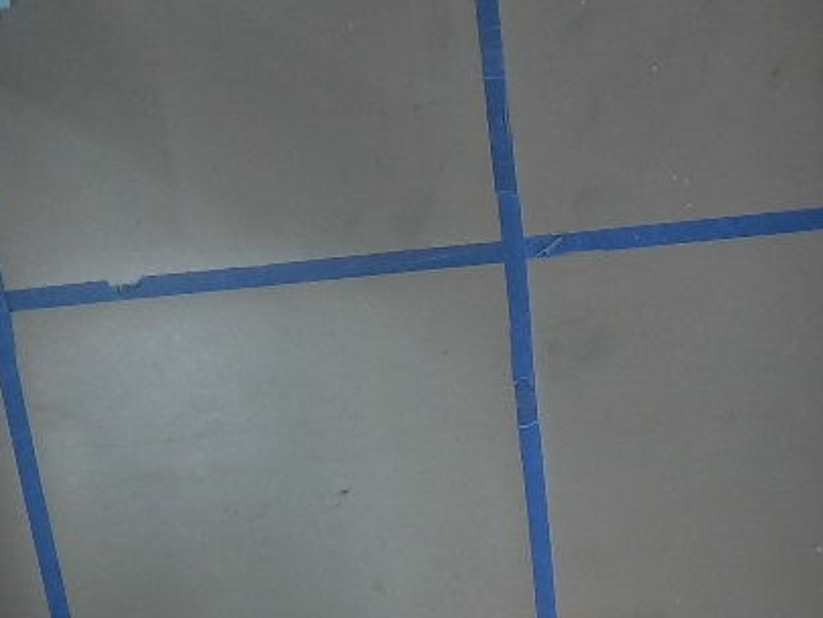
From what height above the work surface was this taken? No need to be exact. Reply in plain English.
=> The camera is at 0.44 metres.
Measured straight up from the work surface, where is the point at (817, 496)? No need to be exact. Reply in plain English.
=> Its height is 0.00 metres.
